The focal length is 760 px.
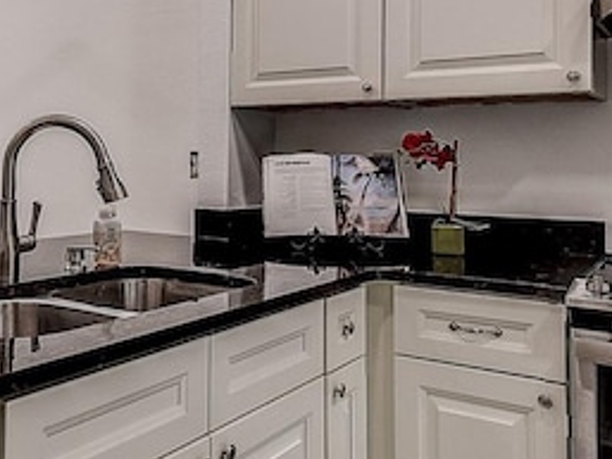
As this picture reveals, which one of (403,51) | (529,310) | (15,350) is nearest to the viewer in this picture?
(15,350)

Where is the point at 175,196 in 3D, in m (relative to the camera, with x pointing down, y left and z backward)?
(-0.13, 0.50, -2.87)

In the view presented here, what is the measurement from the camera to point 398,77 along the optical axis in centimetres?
227

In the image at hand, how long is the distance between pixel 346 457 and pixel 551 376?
49 cm

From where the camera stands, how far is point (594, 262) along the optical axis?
2.31m

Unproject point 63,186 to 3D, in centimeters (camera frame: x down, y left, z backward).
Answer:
(-18, 101, -308)

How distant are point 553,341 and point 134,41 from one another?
1872mm

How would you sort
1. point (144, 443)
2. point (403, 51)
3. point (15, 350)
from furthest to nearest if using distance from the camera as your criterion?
point (403, 51), point (144, 443), point (15, 350)

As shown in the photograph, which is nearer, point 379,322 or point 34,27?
point 379,322

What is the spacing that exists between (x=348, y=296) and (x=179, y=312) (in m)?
0.70

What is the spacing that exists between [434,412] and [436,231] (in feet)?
1.82

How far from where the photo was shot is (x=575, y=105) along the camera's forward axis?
241 cm

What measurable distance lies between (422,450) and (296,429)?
0.46 m

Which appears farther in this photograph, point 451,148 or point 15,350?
point 451,148

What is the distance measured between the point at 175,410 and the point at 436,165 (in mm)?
1410

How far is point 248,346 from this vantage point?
4.87 feet

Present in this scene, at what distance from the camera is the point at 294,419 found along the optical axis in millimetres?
1682

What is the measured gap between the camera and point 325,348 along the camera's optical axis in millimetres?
1828

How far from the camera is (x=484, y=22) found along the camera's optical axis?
2.17 m

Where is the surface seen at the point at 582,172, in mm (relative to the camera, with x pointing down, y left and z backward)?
(-175, -763, -2426)

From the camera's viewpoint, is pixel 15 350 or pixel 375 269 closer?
pixel 15 350

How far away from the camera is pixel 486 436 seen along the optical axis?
1.96 m

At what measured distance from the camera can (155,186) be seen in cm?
289
